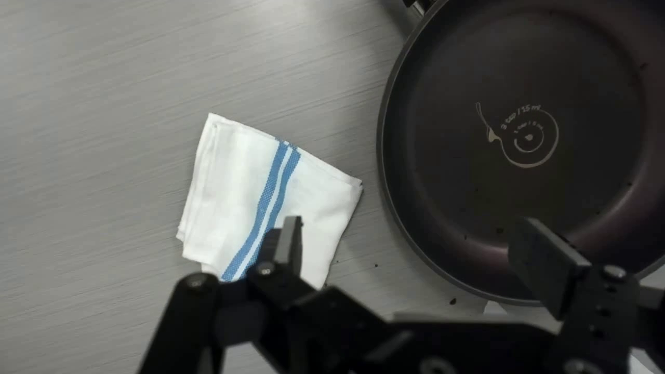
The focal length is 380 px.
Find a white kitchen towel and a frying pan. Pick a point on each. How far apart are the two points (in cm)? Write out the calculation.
White kitchen towel: pixel (262, 182), depth ≈ 37.7 cm
Frying pan: pixel (520, 134), depth ≈ 37.9 cm
Gap across the image ≈ 26.1 cm
Depth gap = 37.9 - 37.7 = 0.2 cm
Total distance = √(gap across the image² + depth gap²) = √(26.1² + 0.2²) = 26.1 cm
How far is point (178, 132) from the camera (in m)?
0.385
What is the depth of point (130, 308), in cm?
43.4
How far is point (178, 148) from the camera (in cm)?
38.9
